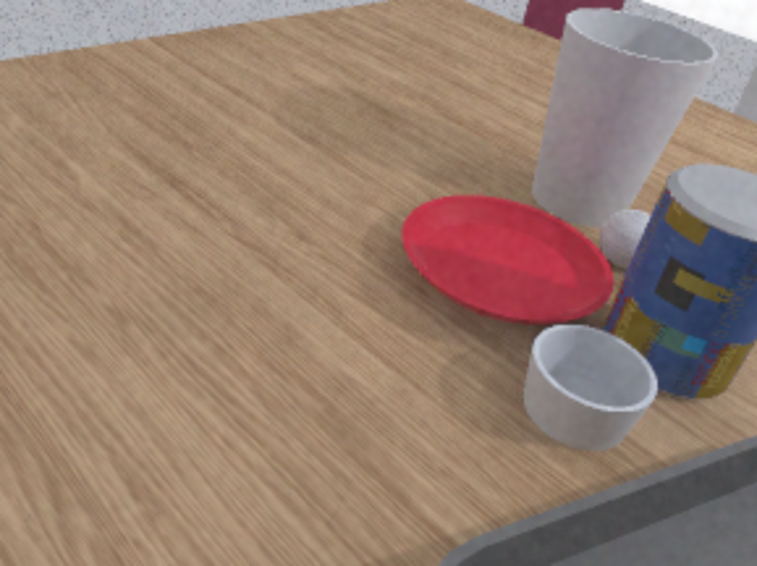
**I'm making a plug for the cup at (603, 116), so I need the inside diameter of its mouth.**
3.7 inches

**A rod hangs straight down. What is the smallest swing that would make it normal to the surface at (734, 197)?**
0°

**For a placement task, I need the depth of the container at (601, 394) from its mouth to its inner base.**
1.1 inches

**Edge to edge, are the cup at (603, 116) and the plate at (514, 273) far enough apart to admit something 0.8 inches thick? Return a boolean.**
True

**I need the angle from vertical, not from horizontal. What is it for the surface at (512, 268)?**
90°

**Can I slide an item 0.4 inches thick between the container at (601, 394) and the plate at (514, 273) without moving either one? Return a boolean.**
True

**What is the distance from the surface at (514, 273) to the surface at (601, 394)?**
4.1 inches

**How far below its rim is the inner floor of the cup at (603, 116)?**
5.1 inches

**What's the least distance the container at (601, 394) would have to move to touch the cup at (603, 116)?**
6.3 inches

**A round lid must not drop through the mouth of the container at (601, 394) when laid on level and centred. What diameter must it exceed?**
2.2 inches

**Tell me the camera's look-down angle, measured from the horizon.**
36°

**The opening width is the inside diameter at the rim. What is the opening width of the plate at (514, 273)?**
4.9 inches

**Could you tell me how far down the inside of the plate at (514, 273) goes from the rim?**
0.5 inches

